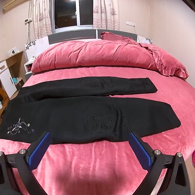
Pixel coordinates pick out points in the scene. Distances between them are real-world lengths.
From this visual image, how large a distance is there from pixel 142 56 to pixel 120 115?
2.099ft

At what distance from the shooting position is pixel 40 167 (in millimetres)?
161

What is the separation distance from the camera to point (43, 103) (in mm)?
339

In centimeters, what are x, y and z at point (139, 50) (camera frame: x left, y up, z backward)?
(-37.8, 42.0, -68.2)

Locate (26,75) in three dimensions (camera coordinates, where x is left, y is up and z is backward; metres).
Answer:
(1.337, 0.458, -1.337)

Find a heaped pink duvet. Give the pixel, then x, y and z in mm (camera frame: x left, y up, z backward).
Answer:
(98, 55), at (-10, 315, -643)

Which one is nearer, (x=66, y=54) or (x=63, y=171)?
(x=63, y=171)

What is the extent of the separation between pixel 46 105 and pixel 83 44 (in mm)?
594

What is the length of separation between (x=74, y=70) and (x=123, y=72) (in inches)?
13.87

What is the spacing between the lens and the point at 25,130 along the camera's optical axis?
0.240m

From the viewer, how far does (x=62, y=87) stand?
1.276 ft

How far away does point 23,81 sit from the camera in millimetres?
1546

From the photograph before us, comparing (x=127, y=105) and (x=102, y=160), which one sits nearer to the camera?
(x=102, y=160)

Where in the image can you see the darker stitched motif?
[105,118]

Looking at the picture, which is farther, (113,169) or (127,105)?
(127,105)

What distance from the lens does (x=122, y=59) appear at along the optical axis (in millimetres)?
670

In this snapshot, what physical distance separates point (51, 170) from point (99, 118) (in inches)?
8.77

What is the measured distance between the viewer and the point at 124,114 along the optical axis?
312 mm

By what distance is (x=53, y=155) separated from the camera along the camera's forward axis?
20.0cm
